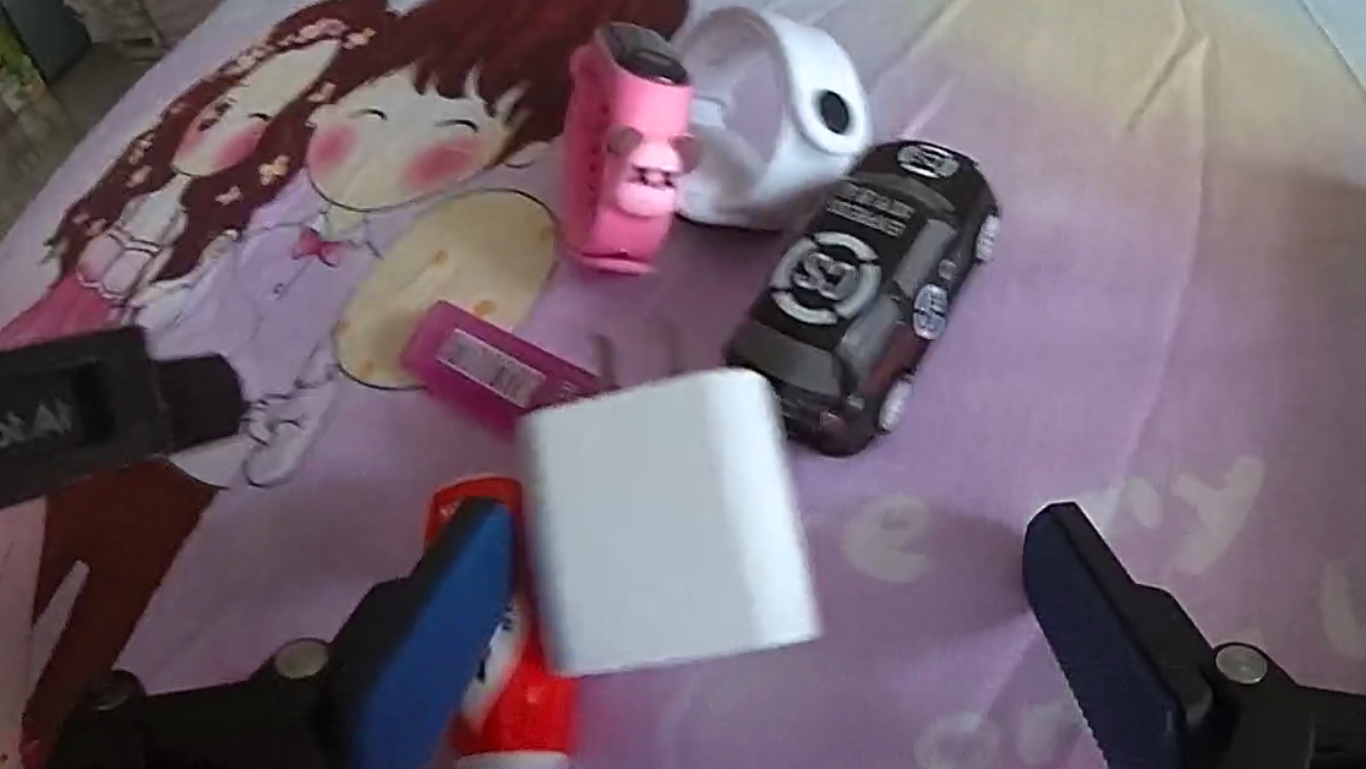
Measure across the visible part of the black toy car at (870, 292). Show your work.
Actual size ~ 3.4 cm
Edge pixels: (787, 247), (942, 332)
Size in the image = sqrt((942 - 787)**2 + (332 - 247)**2) = 177 px
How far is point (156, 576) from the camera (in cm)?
13.7
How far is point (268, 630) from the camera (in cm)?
12.7
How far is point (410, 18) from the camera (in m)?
0.277
